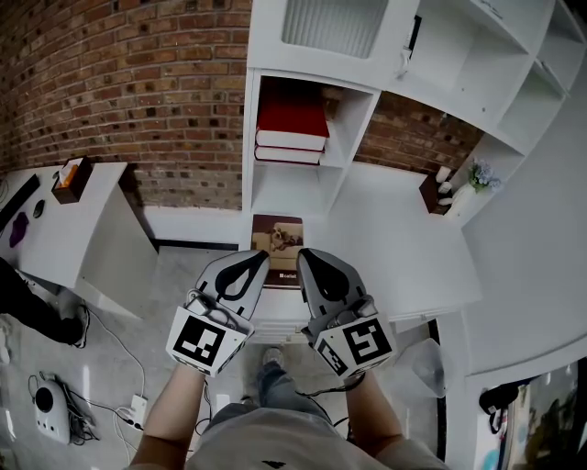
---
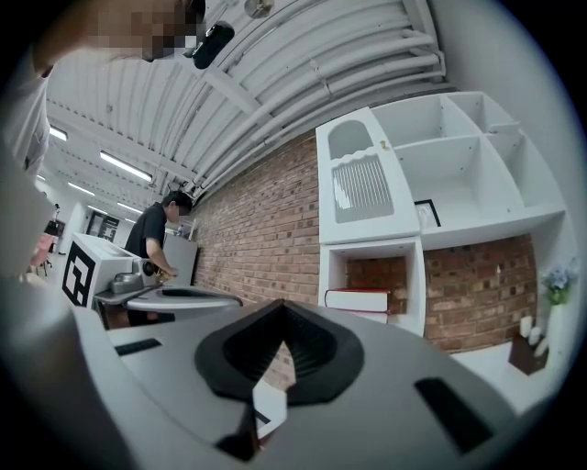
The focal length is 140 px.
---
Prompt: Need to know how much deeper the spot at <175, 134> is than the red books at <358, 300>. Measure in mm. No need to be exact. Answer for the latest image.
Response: about 1108 millimeters

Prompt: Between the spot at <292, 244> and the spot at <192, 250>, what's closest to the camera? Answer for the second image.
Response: the spot at <292, 244>

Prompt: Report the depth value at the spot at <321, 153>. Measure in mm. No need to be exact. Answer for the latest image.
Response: about 557 millimeters

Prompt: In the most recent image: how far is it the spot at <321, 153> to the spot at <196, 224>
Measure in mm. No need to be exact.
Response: about 2766 millimeters

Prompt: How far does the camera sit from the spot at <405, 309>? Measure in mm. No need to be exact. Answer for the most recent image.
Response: about 440 millimeters

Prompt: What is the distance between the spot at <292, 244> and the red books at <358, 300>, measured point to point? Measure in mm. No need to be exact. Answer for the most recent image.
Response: about 620 millimeters

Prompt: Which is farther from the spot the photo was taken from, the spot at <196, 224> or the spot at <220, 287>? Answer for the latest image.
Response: the spot at <196, 224>

